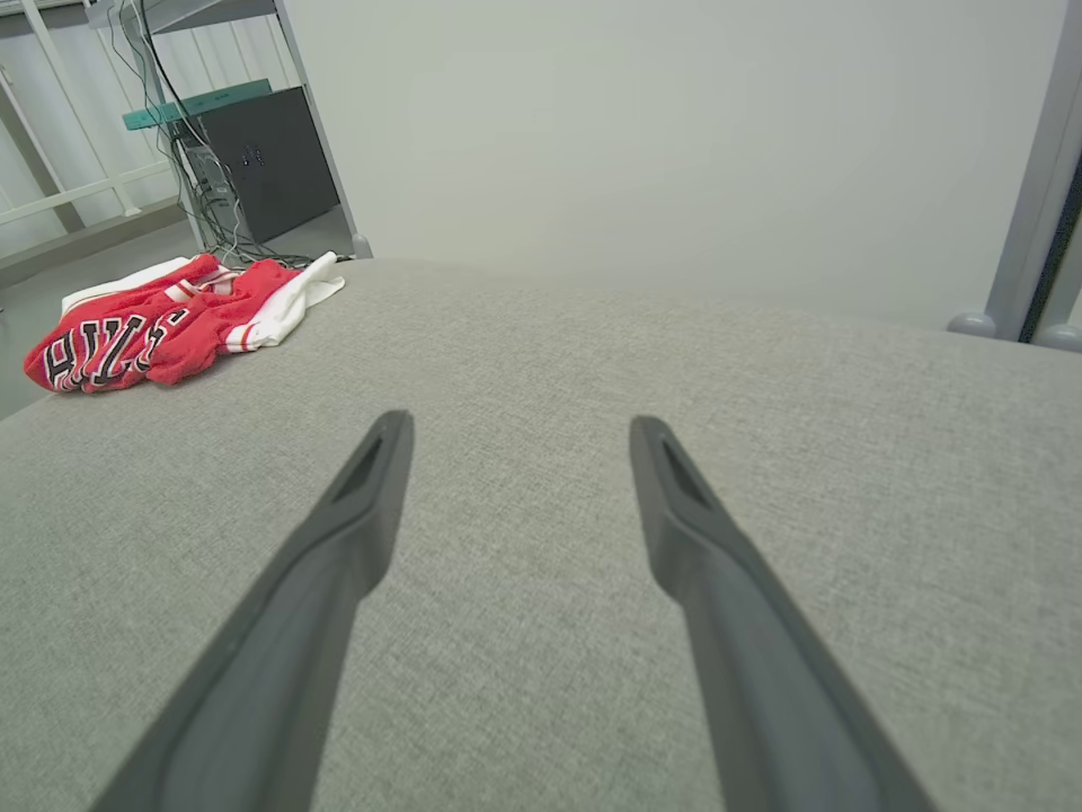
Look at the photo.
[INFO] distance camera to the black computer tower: 1.844 metres.
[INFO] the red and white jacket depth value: 0.377 metres.
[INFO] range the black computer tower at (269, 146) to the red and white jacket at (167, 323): 1.780 metres.
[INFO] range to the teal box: 1.669 metres.
